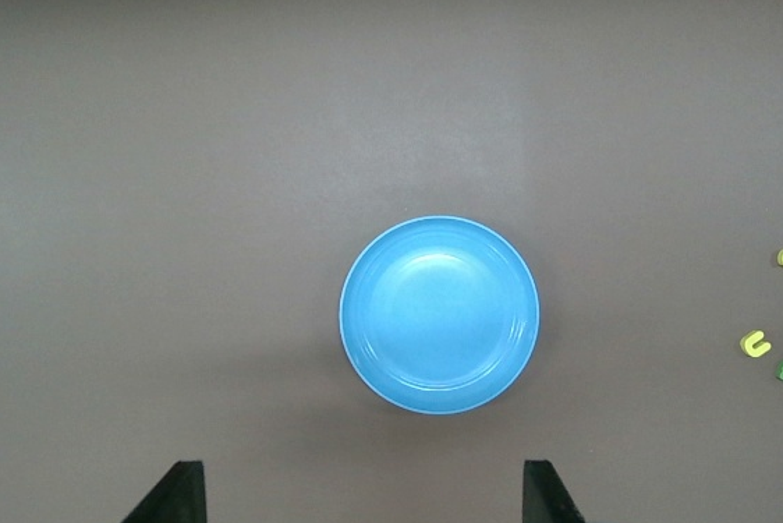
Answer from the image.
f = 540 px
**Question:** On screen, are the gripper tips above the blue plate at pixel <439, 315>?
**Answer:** No.

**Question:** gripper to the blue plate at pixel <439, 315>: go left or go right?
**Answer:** Easy: right.

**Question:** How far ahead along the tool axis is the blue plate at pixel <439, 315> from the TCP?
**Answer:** About 386 mm.

